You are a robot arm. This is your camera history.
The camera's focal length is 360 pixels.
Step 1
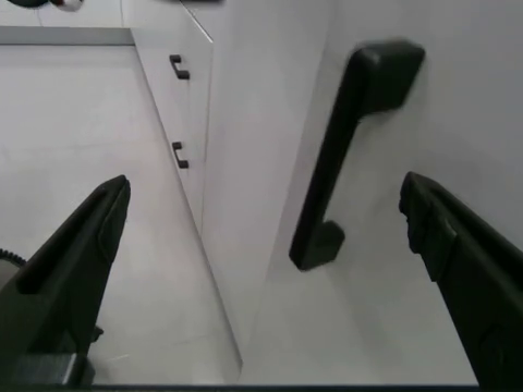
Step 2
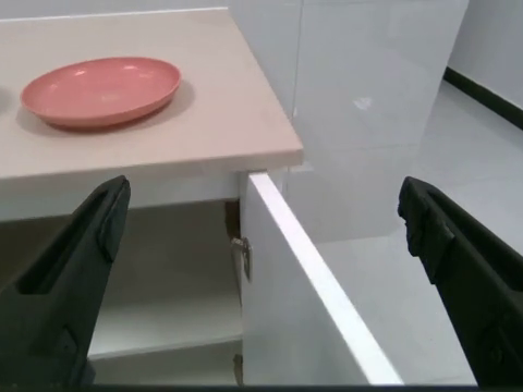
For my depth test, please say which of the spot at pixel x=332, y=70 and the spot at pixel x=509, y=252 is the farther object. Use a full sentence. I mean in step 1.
Of the spot at pixel x=332, y=70 and the spot at pixel x=509, y=252, the more remote from the camera is the spot at pixel x=332, y=70.
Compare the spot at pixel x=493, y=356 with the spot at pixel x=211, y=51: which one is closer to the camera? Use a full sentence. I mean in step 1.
Depth-wise, of the spot at pixel x=493, y=356 and the spot at pixel x=211, y=51, the nearer is the spot at pixel x=493, y=356.
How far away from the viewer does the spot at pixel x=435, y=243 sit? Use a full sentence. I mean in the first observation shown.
From where the picture was taken, the spot at pixel x=435, y=243 is about 0.104 metres away.
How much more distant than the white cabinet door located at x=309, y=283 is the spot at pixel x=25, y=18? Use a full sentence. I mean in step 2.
Behind the white cabinet door located at x=309, y=283, at a greater camera distance, sits the spot at pixel x=25, y=18, by 0.481 metres.
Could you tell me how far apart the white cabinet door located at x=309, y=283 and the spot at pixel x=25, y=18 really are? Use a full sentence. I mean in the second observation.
distance from the white cabinet door located at x=309, y=283 to the spot at pixel x=25, y=18 is roughly 0.832 metres
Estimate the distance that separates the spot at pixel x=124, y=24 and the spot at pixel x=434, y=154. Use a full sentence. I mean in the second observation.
The distance from the spot at pixel x=124, y=24 to the spot at pixel x=434, y=154 is 1.381 metres.
